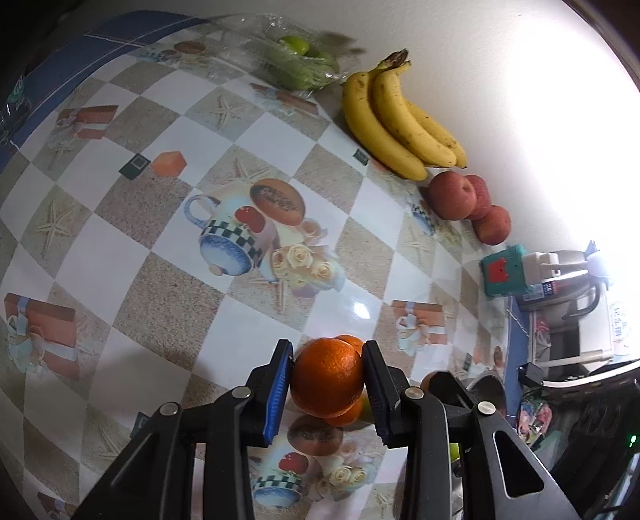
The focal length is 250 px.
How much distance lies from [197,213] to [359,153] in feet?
0.67

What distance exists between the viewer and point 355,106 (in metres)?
0.24

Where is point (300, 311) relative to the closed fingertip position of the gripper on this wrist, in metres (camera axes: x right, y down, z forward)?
(-0.019, -0.011, 0.064)

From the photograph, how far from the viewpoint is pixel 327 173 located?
9.36 inches

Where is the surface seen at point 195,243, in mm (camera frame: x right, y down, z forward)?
(-96, -28, 164)

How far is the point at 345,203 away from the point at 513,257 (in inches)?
12.19

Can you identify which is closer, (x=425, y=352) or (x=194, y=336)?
(x=194, y=336)

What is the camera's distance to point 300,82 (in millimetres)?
228

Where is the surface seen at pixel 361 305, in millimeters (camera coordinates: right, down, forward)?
(34, 22, 226)

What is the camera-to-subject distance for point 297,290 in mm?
198

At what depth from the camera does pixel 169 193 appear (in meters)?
0.16

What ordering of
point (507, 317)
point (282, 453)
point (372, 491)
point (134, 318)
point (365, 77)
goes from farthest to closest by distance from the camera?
point (507, 317)
point (365, 77)
point (372, 491)
point (282, 453)
point (134, 318)

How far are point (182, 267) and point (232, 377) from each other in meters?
0.09

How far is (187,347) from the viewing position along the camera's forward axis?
14.7cm

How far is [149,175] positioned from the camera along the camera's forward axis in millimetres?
150

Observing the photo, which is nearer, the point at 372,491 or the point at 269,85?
the point at 372,491

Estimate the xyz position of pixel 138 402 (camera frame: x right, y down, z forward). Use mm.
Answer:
(-128, 83, 117)

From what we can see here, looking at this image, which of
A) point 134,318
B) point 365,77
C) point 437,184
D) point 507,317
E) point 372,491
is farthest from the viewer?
point 507,317

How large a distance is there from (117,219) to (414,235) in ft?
1.01

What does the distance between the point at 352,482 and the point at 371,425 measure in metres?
0.06

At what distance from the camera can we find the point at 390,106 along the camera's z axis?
235 millimetres

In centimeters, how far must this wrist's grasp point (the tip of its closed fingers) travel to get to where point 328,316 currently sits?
7.7

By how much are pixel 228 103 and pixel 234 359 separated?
25.1cm

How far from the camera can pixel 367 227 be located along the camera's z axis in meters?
0.25

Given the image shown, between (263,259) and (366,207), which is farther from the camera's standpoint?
(366,207)

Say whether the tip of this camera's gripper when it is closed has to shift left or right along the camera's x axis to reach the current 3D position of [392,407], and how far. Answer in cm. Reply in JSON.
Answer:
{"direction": "right", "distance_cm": 2.2}

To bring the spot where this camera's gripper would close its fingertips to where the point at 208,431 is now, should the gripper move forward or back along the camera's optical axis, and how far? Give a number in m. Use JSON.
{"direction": "back", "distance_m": 0.076}
